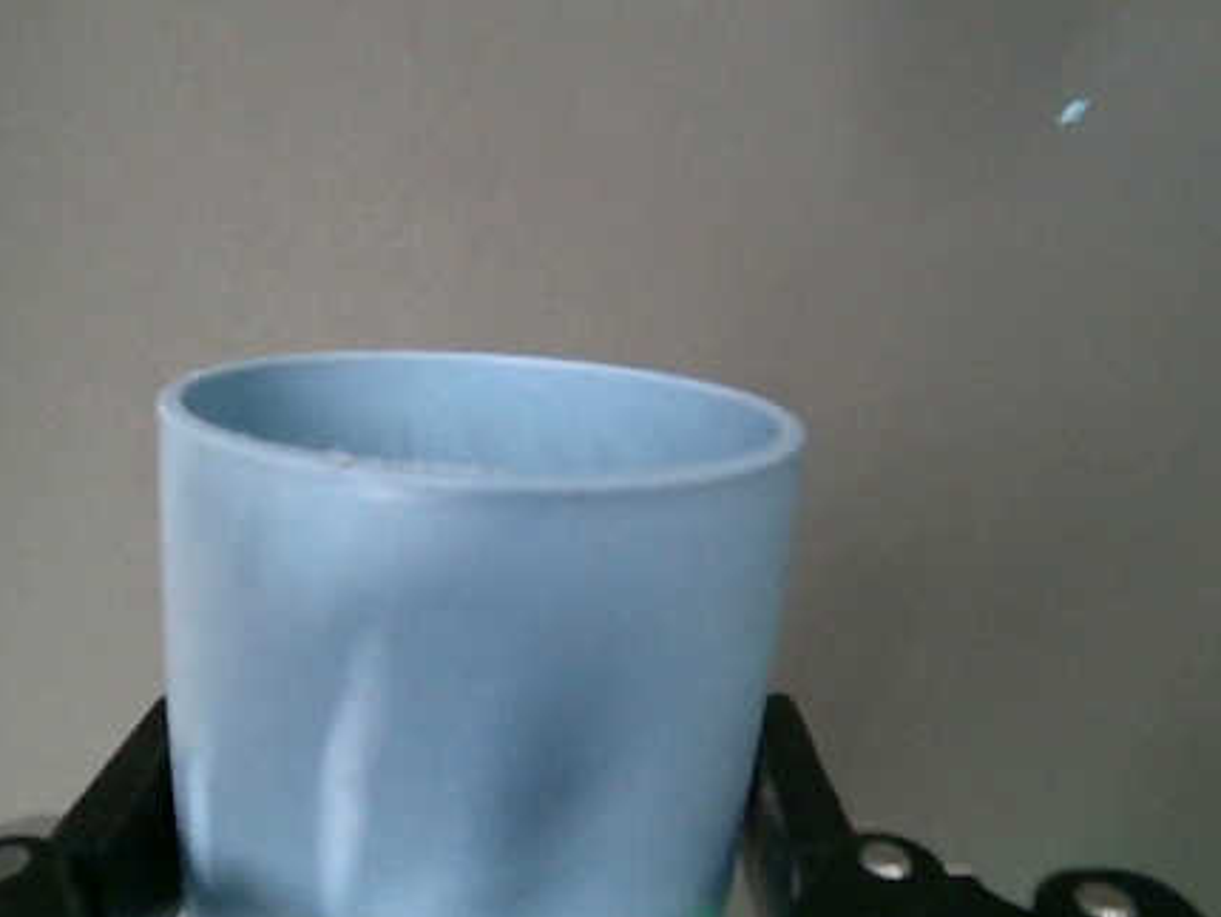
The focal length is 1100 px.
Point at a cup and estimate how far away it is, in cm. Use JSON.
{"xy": [475, 586], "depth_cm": 9.2}
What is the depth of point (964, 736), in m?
0.469
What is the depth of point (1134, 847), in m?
0.475
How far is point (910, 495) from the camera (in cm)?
43.8
